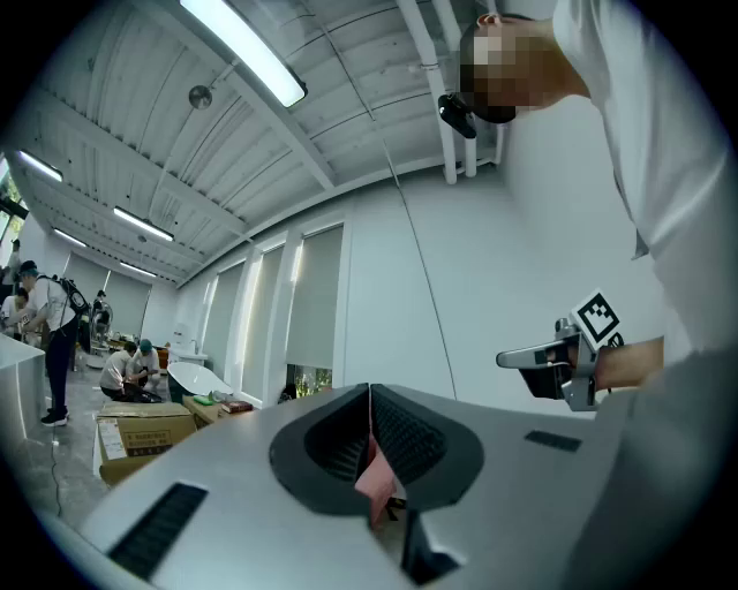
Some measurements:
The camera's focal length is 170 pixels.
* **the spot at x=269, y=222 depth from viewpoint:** 84.7 in.
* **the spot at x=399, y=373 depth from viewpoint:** 43.4 in.
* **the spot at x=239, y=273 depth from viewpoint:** 108.6 in.
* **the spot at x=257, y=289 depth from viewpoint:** 93.8 in.
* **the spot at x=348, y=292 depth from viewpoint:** 57.7 in.
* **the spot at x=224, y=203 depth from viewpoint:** 75.5 in.
